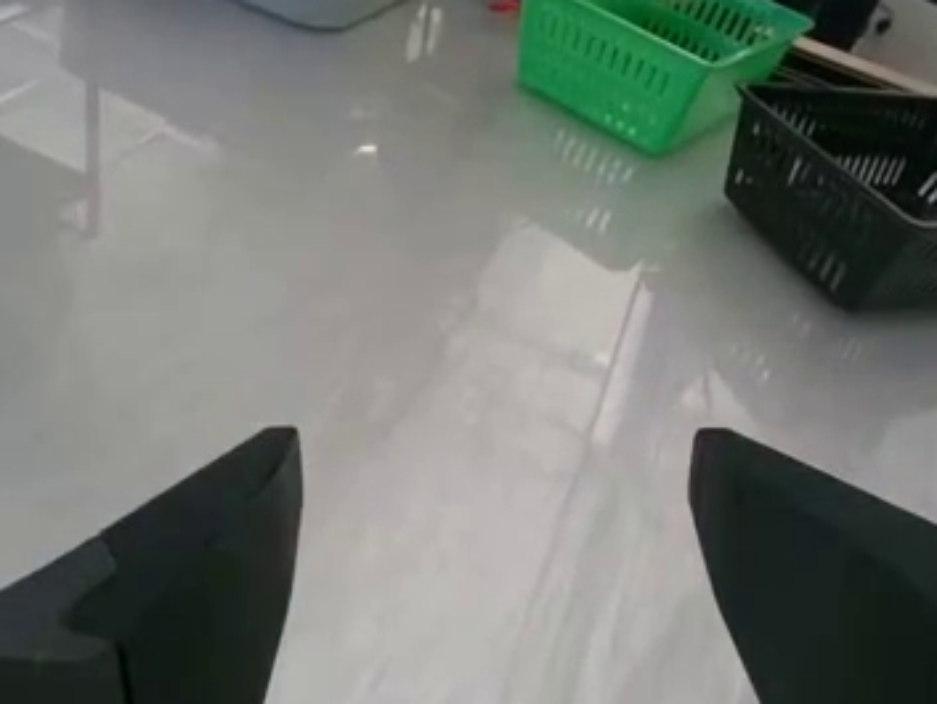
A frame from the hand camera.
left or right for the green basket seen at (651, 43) Easy: right.
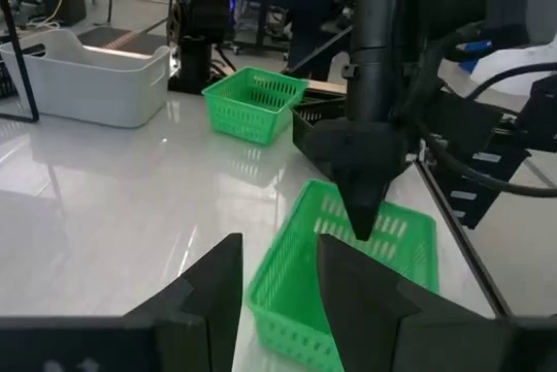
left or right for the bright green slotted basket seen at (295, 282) Easy: right.
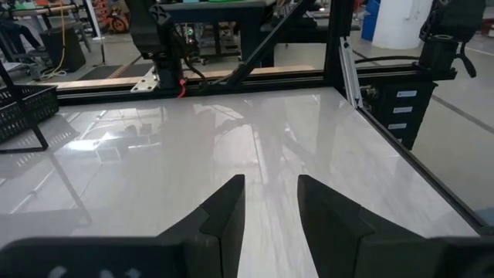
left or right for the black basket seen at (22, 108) Easy: left.
